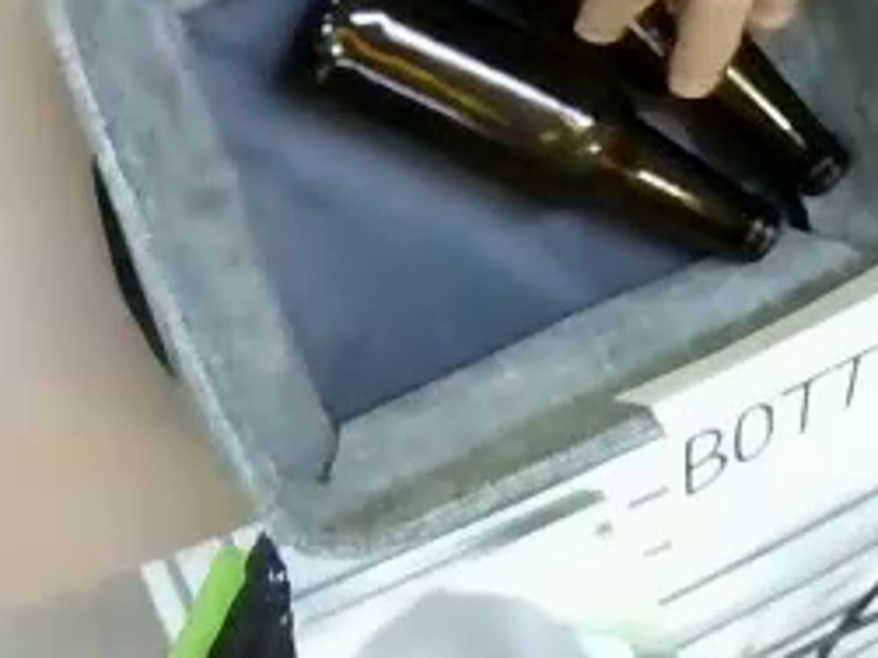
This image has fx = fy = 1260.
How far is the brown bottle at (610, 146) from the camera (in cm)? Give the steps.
True size ≈ 20.3 cm
Edge pixels: (317, 8), (776, 224)
Size in pixels = √((776 - 317)² + (224 - 8)²) = 507 px
Distance = focal length × true size / size in pixels = 1260 × 20.3 / 507 = 50.4 cm
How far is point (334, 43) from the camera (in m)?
0.459
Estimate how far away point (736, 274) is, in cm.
52.3
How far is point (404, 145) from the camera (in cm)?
50.1
